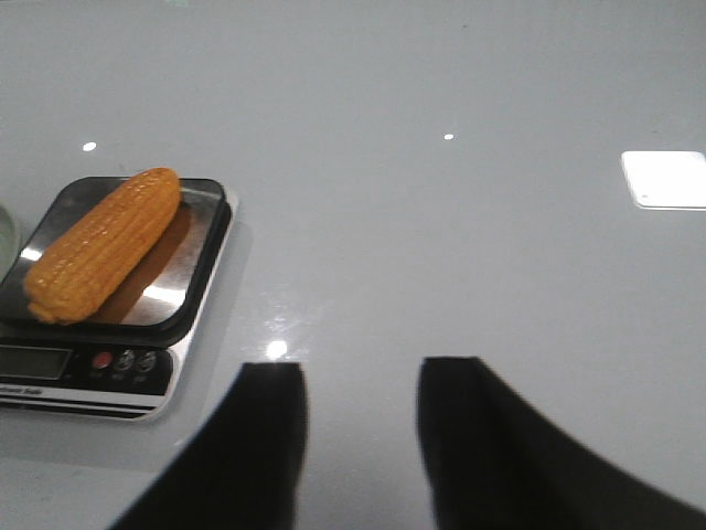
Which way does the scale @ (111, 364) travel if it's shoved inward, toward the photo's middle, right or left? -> Right.
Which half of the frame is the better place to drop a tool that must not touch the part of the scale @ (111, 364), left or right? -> Right.
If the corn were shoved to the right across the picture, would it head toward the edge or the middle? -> The middle.
